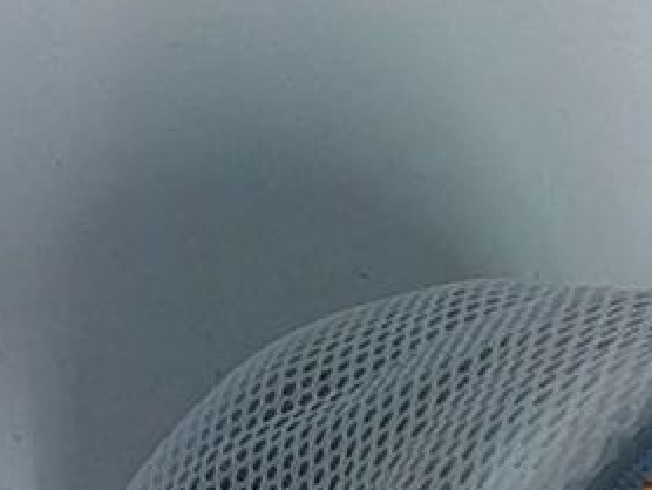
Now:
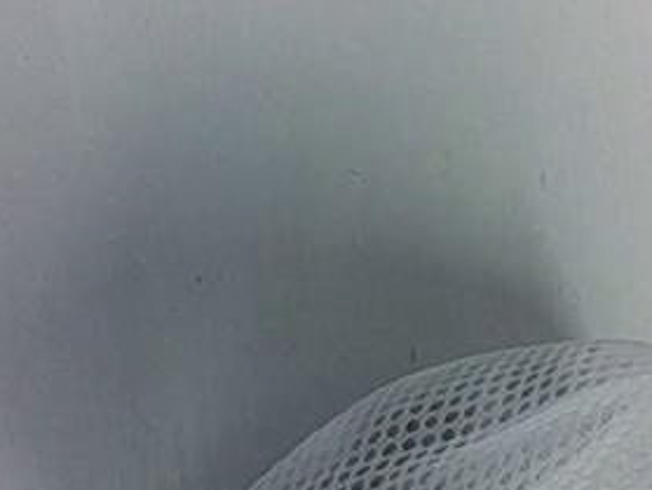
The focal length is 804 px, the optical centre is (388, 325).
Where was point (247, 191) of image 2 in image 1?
[263, 293]
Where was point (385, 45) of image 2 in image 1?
[395, 152]
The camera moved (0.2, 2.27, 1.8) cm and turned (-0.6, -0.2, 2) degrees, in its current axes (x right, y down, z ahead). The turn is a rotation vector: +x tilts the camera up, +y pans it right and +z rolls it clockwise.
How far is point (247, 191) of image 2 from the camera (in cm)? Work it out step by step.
In image 1: (263, 293)
Lens distortion: small
With the camera's turn undone = (263, 293) rotated by (0.6, 0.2, -2) degrees = (265, 289)
Shift in y = 289 - 191 = 98 px
Pixels from centre = 289 - 325 = -36 px
Depth = (focal length * move down - pixels from centre * move ahead) / shift = (804 * 2.27 - (-36) * 1.8) / 98 = (1825.08 - (-64.8)) / 98 = 1889.88 / 98 = 19.3 cm
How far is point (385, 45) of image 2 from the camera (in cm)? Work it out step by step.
In image 1: (395, 152)
Lens distortion: too large to triangulate
Estimated depth ~ 20.4 cm
